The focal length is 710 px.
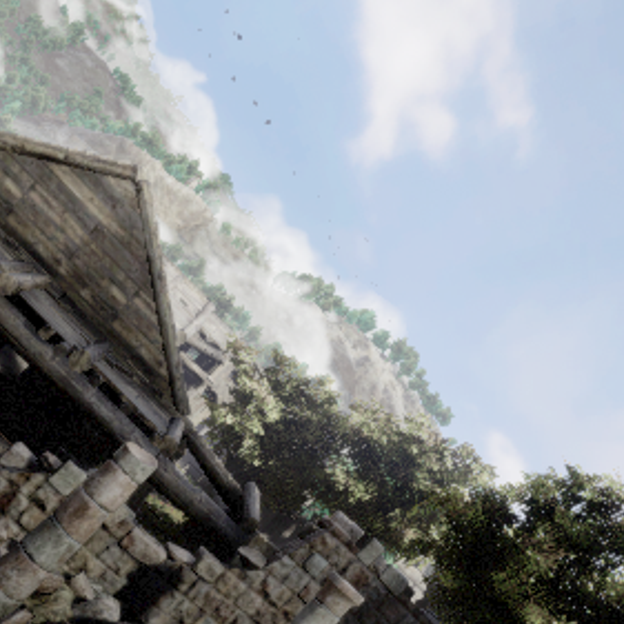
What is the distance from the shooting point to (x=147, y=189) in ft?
54.1

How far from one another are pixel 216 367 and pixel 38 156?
21.3 metres

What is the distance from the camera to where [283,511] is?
39.7m

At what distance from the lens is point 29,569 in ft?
27.0

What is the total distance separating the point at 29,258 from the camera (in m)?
15.5

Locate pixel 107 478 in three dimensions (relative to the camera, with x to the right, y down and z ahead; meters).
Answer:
(-2.55, 2.10, 8.63)

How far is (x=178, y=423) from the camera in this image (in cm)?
1531

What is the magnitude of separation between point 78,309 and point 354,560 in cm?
812

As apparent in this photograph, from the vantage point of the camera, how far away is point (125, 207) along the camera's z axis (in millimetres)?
16343

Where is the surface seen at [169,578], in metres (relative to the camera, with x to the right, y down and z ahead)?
(-2.40, 4.50, 11.31)

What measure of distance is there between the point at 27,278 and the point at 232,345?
16.3m

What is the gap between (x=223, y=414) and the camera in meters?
25.8

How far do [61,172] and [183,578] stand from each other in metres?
9.29

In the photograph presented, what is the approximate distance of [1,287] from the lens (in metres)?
13.1

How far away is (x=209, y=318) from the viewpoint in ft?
124

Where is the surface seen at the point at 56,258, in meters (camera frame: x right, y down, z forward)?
(-5.50, -0.99, 15.92)
